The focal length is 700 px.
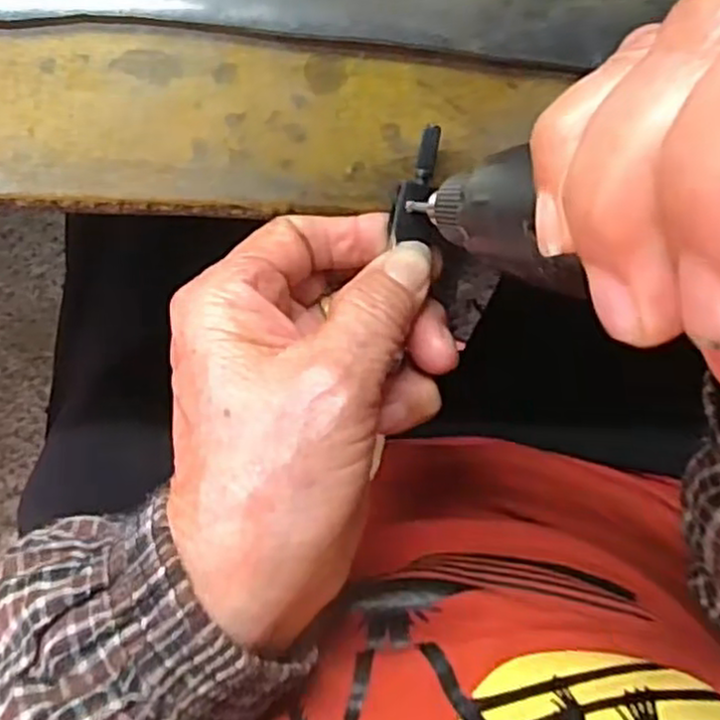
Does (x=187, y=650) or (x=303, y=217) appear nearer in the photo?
(x=187, y=650)

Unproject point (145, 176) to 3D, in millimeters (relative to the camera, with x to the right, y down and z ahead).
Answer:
(-67, -57, 204)

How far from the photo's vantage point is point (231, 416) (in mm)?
181

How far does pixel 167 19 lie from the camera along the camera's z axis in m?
0.197

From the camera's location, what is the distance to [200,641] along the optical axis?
0.174m

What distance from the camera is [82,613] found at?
0.183 metres

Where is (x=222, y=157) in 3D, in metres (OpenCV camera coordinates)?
(-0.043, -0.064, 0.211)

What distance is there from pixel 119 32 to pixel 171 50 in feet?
0.057

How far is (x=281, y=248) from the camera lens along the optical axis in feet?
0.688

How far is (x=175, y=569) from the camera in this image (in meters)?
0.178

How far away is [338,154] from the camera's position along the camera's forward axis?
0.718ft

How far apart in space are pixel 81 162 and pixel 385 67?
10.2 centimetres

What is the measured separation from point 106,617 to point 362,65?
0.569 feet

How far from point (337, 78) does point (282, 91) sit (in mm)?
18

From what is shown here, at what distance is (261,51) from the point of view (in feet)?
0.686

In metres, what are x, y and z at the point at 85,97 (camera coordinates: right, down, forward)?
(-0.085, -0.081, 0.197)

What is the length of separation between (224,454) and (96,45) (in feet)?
0.428

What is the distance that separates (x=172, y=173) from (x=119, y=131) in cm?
2.1

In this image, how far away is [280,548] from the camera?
17.6 centimetres
